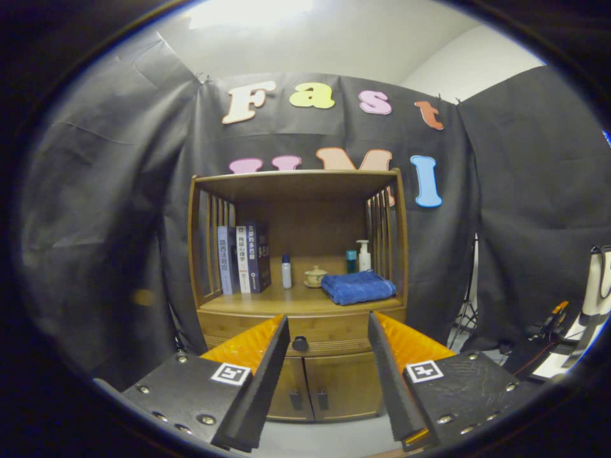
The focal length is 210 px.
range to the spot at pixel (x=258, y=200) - 30 inches.
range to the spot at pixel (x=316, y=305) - 20 inches.
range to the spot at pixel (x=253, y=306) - 20 inches.
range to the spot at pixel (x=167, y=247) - 29 inches.
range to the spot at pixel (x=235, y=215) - 32 inches.
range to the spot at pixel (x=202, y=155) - 33 inches.
